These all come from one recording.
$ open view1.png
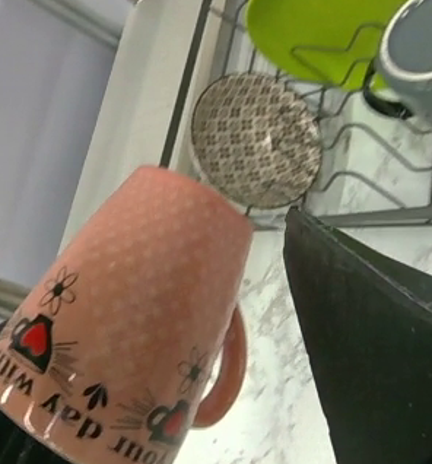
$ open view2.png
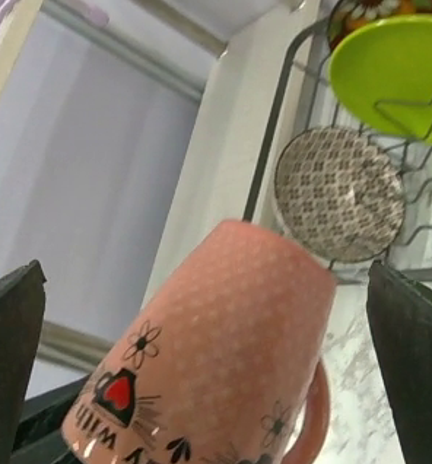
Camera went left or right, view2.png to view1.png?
Right

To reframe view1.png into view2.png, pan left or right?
Left

